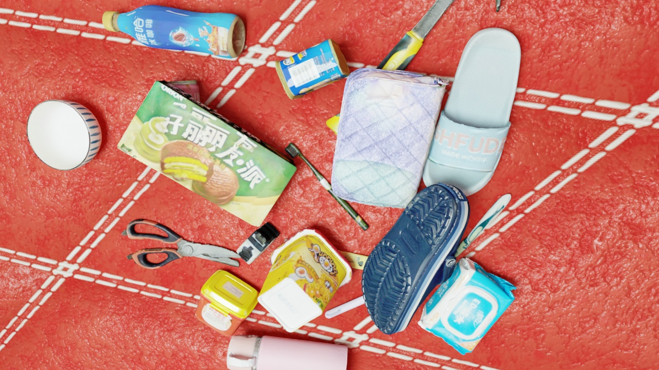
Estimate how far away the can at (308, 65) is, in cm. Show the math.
Edges: (280, 81), (343, 55)
True span across the view ≈ 9.7 cm
Span in pixels = √((343 − 280)² + (81 − 55)²) = 68 px
Focal length ≈ 470 px
Distance from the camera = focal length × true span ÷ span in pixels = 470 × 9.7 ÷ 68 = 67.0 cm
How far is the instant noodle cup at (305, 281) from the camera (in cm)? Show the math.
Edges: (333, 246), (268, 312)
True span across the view ≈ 14.3 cm
Span in pixels = √((333 − 268)² + (312 − 246)²) = 93 px
Distance from the camera = focal length × true span ÷ span in pixels = 470 × 14.3 ÷ 93 = 72.3 cm
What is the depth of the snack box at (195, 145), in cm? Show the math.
Edges: (136, 112), (279, 196)
True span across the view ≈ 25.0 cm
Span in pixels = √((279 − 136)² + (196 − 112)²) = 166 px
Distance from the camera = focal length × true span ÷ span in pixels = 470 × 25.0 ÷ 166 = 70.8 cm
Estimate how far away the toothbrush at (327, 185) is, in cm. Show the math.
Edges: (288, 145), (368, 227)
True span across the view ≈ 18.4 cm
Span in pixels = √((368 − 288)² + (227 − 145)²) = 115 px
Distance from the camera = focal length × true span ÷ span in pixels = 470 × 18.4 ÷ 115 = 75.2 cm
